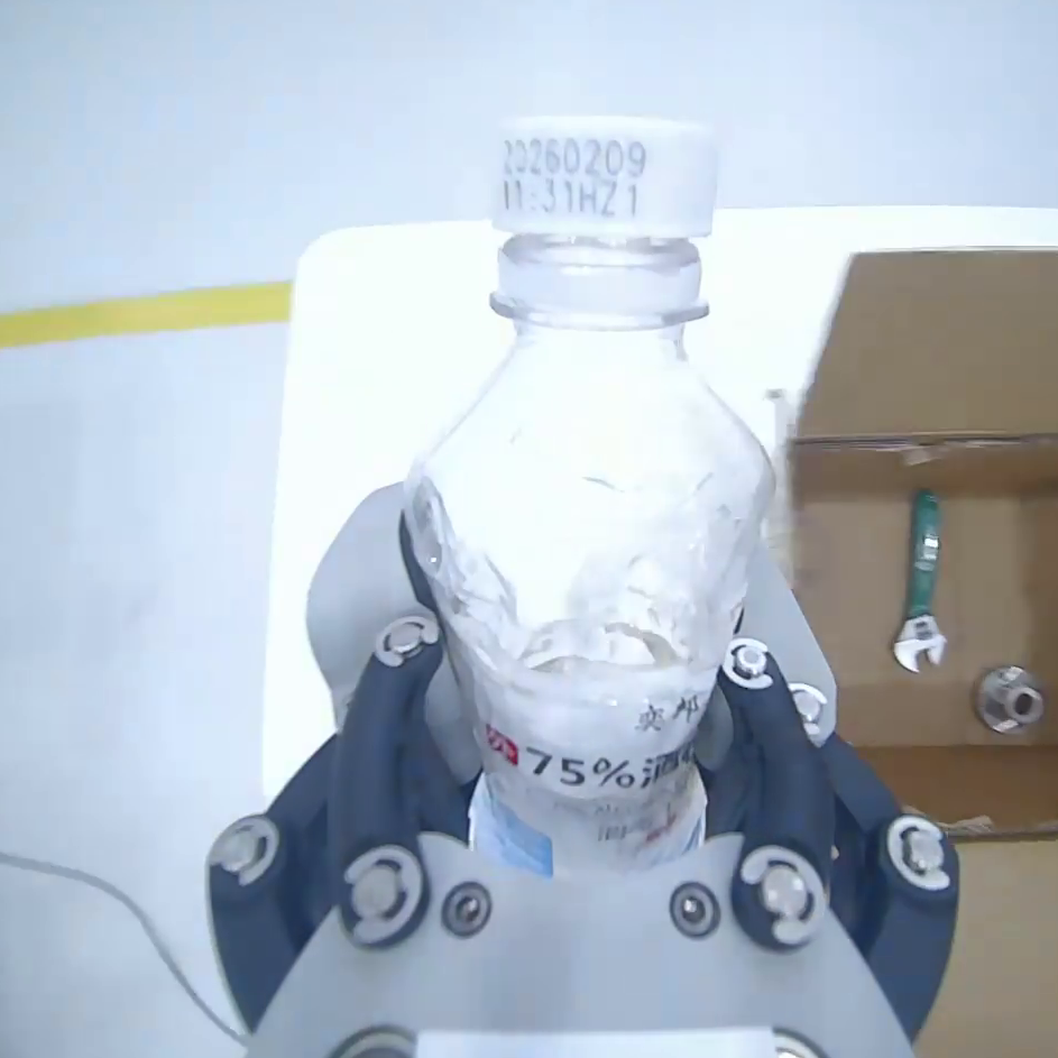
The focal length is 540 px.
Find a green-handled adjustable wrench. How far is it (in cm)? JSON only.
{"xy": [918, 635], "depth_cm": 44.9}
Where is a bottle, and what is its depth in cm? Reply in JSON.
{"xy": [585, 524], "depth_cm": 8.2}
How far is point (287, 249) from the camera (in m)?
1.20
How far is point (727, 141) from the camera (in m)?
1.15
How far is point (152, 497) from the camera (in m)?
1.16
